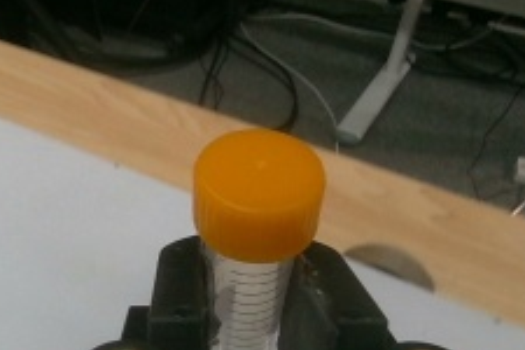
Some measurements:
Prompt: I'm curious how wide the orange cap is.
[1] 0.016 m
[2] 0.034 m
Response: 1

